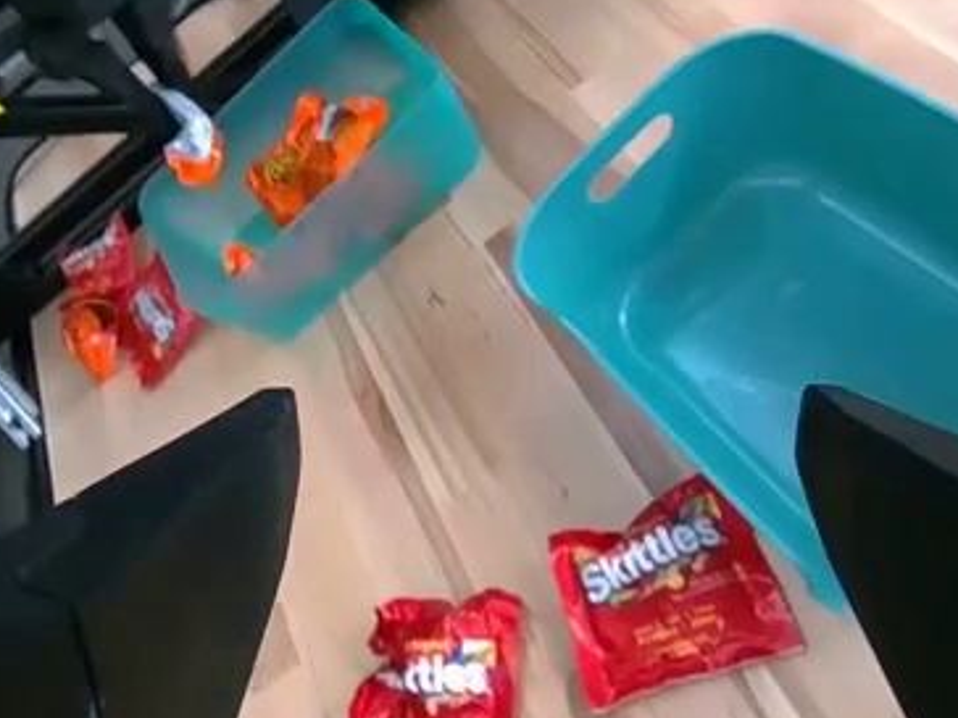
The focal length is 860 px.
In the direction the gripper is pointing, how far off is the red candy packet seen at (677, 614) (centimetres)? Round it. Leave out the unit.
16
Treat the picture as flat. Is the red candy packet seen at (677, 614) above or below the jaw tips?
below
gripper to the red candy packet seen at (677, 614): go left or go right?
right
